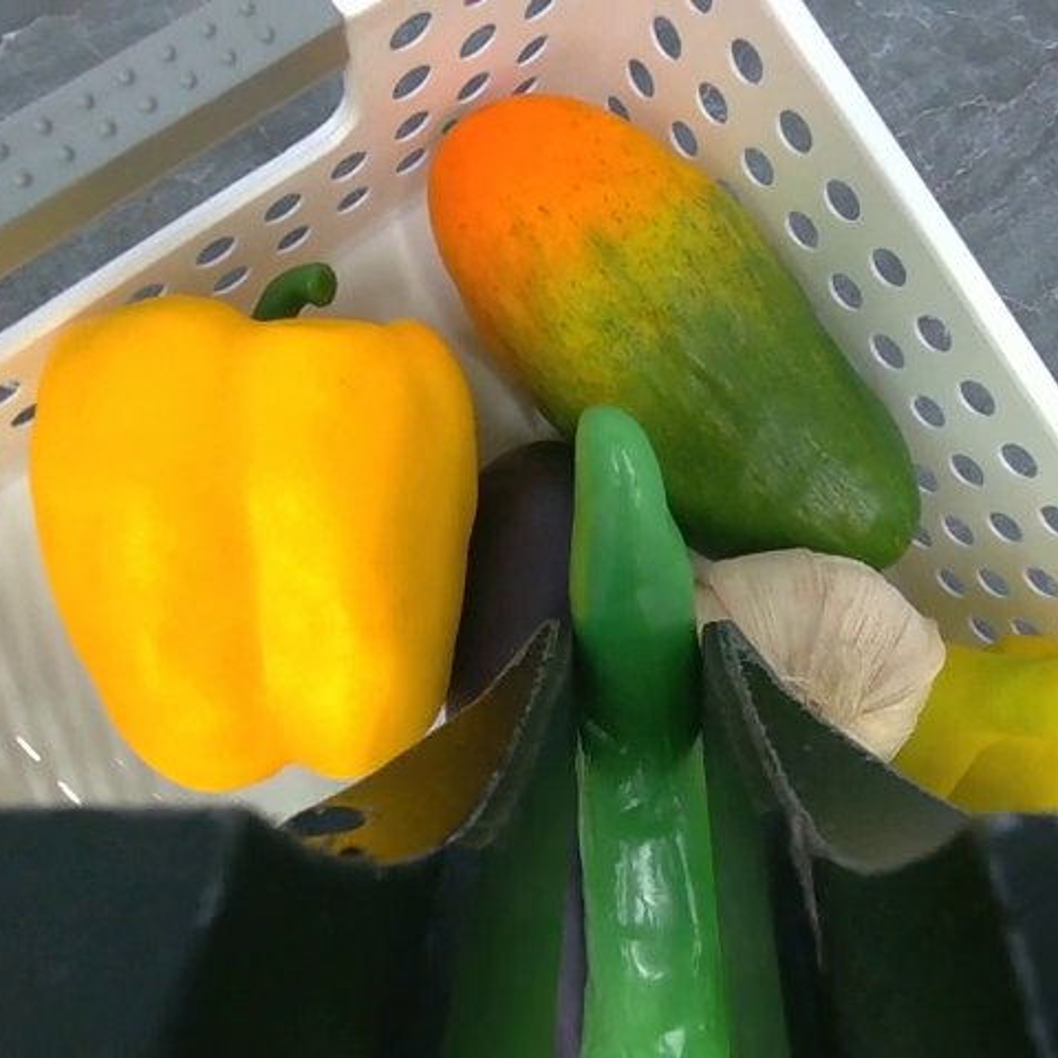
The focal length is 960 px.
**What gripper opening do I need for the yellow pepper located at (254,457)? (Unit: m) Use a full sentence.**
The breadth of the yellow pepper located at (254,457) is about 0.067 m.

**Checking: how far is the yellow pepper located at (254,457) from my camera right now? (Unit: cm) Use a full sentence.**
The yellow pepper located at (254,457) sits 14.8 cm from the camera.

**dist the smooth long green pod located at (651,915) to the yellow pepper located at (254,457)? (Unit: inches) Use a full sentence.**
The 3D distance between the smooth long green pod located at (651,915) and the yellow pepper located at (254,457) comes to 3.6 in.

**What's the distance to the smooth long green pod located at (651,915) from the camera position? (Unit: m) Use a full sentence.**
The smooth long green pod located at (651,915) appears at a camera distance of 0.139 m.

